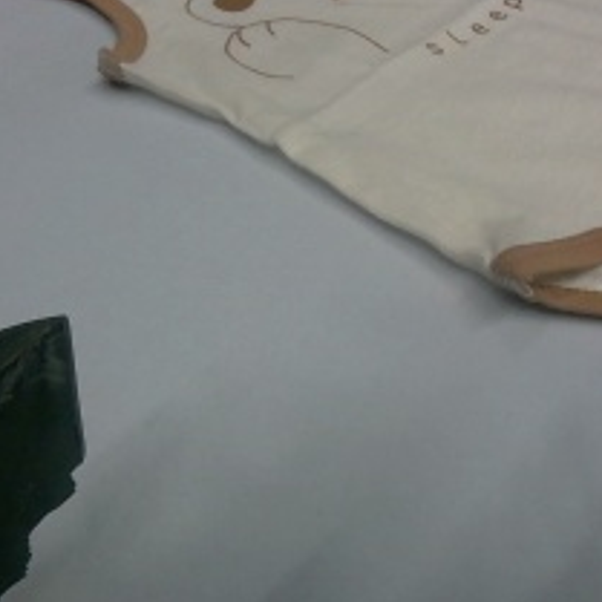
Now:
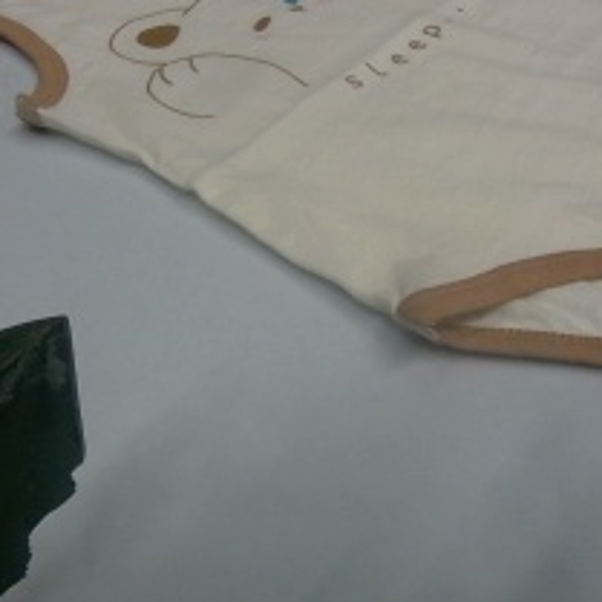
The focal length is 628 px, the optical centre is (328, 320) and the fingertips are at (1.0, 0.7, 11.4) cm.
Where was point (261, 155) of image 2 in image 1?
[343, 115]
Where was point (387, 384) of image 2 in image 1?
[468, 346]
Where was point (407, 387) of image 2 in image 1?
[490, 349]
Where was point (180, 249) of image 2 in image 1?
[263, 201]
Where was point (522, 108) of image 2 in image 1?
out of view
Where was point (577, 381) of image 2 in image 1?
out of view
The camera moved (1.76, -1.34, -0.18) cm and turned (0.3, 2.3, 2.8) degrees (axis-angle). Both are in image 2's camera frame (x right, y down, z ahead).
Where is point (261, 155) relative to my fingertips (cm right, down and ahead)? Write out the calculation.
Same point in image 1: (343, 115)
Lens distortion: small
Without the rotation = (343, 115) rotated by (-0.3, -2.3, -2.8) degrees = (308, 119)
Parallax in x = 308 - 261 = 47 px
Pixels from centre = 308 - 328 = -20 px
Depth = (focal length * move right - pixels from centre * move ahead) / parallax = (628 * 1.76 - (-20) * (-0.18)) / 47 = (1105.28 - 3.6) / 47 = 1101.68 / 47 = 23.4 cm
Right of the camera = (x - centre x) * depth / focal length = (261 - 328) * 23.4 / 628 = -2.5 cm
Down from the camera = (y - centre y) * depth / focal length = (155 - 320) * 23.4 / 628 = -6.1 cm
From the fingertips = (right, down, depth) - fingertips = (-2.5, -6.1, 23.4) - (1.0, 0.7, 11.4) = (-3.5, -6.8, 12.0) cm
Between the fingers? no
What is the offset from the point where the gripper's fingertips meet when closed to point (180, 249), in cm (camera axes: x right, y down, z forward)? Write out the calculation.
Same point in image 1: (263, 201)
Lens distortion: small
Without the rotation = (263, 201) rotated by (-0.3, -2.3, -2.8) degrees = (232, 208)
Parallax in x = 232 - 180 = 52 px
Pixels from centre = 232 - 328 = -96 px
Depth = (focal length * move right - pixels from centre * move ahead) / parallax = (628 * 1.76 - (-96) * (-0.18)) / 52 = (1105.28 - 17.28) / 52 = 1088 / 52 = 20.9 cm
Right of the camera = (x - centre x) * depth / focal length = (180 - 328) * 20.9 / 628 = -4.9 cm
Down from the camera = (y - centre y) * depth / focal length = (249 - 320) * 20.9 / 628 = -2.4 cm
From the fingertips = (right, down, depth) - fingertips = (-4.9, -2.4, 20.9) - (1.0, 0.7, 11.4) = (-5.9, -3.1, 9.5) cm
Between the fingers? no
